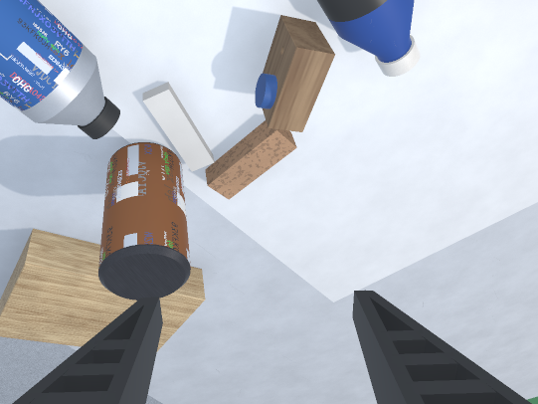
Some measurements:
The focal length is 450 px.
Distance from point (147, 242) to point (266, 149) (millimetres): 138
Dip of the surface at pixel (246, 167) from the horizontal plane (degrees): 0
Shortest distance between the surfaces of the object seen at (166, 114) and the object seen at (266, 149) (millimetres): 7
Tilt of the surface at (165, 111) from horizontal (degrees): 0
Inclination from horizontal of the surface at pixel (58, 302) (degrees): 0
